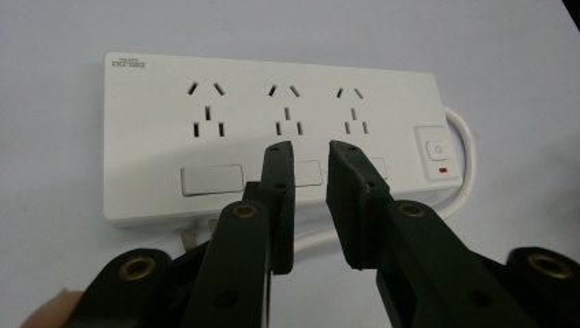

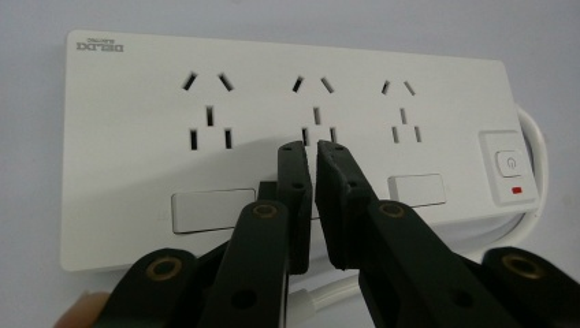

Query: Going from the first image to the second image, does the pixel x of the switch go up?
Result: Yes
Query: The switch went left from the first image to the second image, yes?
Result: No
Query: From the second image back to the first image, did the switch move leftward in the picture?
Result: Yes
